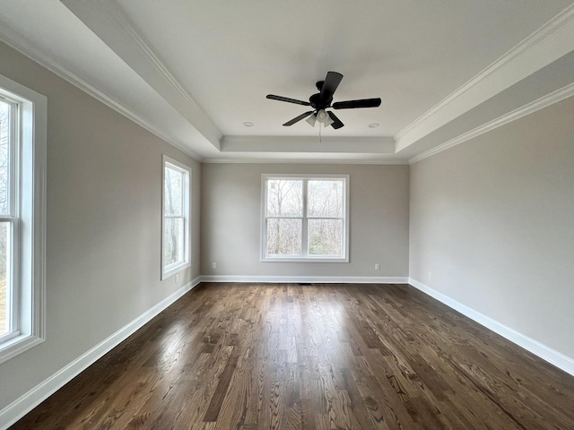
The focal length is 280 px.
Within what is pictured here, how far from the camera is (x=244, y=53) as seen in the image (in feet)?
7.69

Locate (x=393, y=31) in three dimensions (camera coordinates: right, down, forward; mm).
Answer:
(786, -1357, 2041)

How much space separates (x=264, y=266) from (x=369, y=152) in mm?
2949

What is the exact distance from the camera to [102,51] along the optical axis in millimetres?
1865

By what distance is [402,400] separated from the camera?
2033 millimetres

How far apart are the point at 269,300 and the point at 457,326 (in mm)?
2582

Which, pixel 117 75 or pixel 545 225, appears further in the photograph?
pixel 545 225

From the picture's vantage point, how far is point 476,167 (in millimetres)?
3668

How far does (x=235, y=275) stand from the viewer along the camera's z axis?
552cm

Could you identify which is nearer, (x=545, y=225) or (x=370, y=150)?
(x=545, y=225)

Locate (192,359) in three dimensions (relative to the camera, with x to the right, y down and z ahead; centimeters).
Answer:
(-88, 135, 257)

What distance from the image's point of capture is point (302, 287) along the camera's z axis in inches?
206

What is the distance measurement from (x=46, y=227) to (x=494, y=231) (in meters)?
4.48

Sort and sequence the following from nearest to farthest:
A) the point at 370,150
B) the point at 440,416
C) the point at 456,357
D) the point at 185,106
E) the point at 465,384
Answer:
1. the point at 440,416
2. the point at 465,384
3. the point at 456,357
4. the point at 185,106
5. the point at 370,150

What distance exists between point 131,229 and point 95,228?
23.2 inches

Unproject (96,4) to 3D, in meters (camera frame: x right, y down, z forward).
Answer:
(-1.15, -1.27, 1.67)

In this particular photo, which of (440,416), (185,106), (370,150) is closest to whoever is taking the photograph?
(440,416)

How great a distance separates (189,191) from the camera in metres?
4.88

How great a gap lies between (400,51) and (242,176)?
3749mm

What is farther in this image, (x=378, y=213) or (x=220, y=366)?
(x=378, y=213)

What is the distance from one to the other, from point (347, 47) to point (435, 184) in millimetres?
3255

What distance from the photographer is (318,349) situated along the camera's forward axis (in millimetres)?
2787

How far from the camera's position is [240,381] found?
2.24 m
